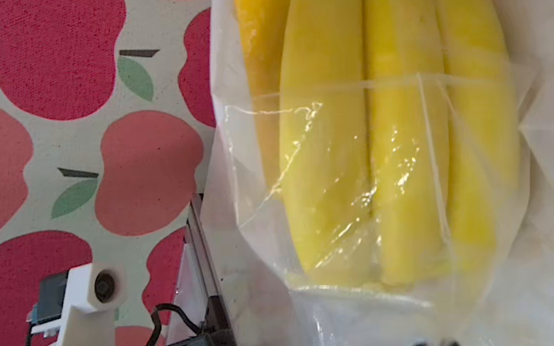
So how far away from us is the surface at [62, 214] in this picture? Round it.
roughly 0.80m
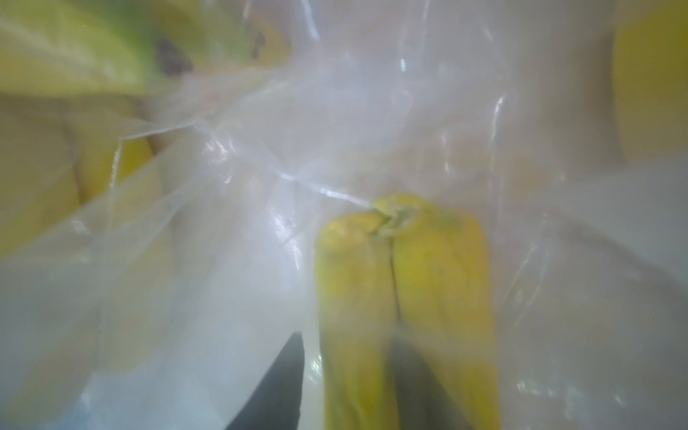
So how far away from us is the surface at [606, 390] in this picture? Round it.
roughly 0.10m
